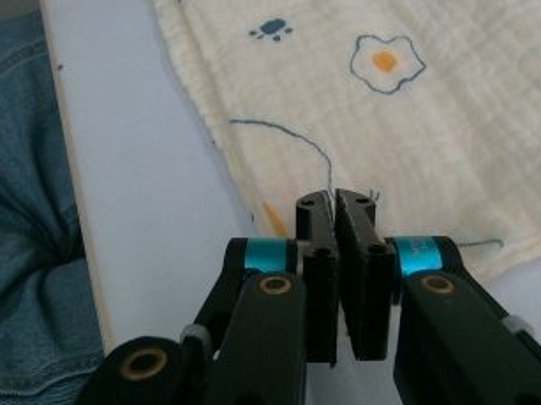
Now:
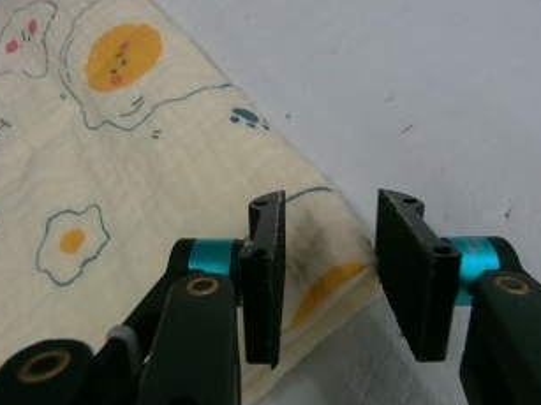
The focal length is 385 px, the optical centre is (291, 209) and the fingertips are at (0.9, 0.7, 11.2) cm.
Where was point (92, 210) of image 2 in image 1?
[400, 41]
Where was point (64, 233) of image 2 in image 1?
[374, 53]
